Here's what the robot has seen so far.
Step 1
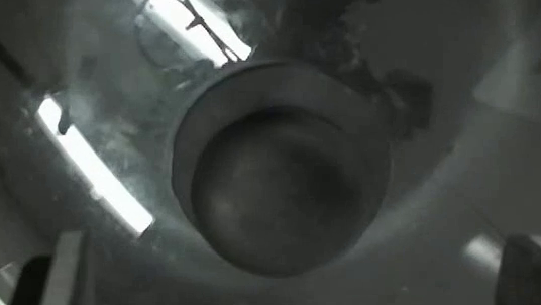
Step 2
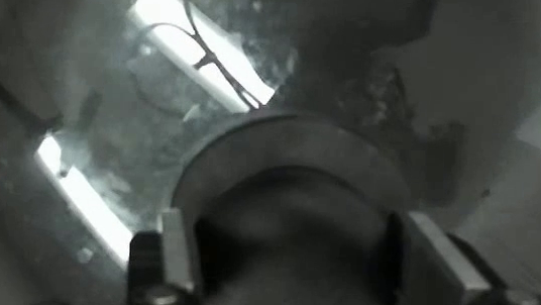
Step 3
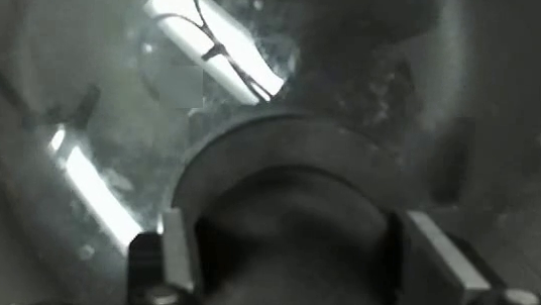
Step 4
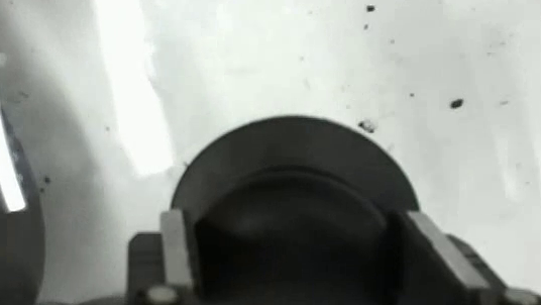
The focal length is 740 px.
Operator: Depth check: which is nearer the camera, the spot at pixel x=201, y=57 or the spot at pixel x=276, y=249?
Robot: the spot at pixel x=276, y=249
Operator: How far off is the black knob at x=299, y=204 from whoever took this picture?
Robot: 157mm
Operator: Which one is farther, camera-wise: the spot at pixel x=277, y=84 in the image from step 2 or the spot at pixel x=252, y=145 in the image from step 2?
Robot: the spot at pixel x=277, y=84 in the image from step 2
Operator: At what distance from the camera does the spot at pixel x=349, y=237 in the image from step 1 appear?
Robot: 191mm
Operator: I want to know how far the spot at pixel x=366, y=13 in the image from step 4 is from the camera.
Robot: 292mm
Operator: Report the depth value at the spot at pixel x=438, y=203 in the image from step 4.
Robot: 311mm
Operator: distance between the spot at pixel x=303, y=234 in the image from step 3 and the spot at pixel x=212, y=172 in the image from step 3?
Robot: 27mm
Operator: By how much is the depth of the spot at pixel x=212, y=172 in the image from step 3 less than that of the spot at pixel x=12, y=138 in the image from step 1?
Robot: 123mm
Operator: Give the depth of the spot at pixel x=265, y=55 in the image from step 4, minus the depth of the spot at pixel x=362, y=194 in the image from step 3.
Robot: 133mm
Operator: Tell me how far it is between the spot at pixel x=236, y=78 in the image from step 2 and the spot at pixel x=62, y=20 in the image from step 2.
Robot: 69mm
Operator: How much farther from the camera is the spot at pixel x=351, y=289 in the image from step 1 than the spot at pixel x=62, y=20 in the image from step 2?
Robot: 64mm
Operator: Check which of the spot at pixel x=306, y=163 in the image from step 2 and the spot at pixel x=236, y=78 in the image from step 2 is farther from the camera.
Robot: the spot at pixel x=236, y=78 in the image from step 2
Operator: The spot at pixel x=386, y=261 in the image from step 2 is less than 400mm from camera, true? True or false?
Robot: true
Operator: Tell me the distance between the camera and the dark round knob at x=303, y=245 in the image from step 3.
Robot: 167mm
